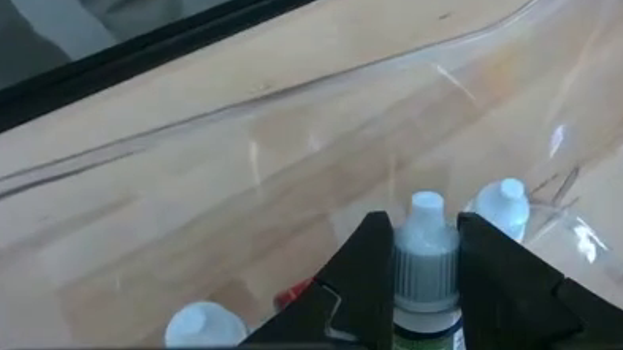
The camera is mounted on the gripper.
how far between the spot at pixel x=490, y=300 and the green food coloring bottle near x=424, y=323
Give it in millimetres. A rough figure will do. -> 19 millimeters
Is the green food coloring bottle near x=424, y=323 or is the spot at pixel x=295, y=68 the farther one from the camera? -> the spot at pixel x=295, y=68
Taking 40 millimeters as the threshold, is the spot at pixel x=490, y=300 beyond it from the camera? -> yes
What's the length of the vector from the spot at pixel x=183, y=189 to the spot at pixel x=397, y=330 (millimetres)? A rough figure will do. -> 111 millimeters
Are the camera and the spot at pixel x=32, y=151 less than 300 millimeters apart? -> yes
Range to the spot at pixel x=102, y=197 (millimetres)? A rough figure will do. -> 187 millimeters
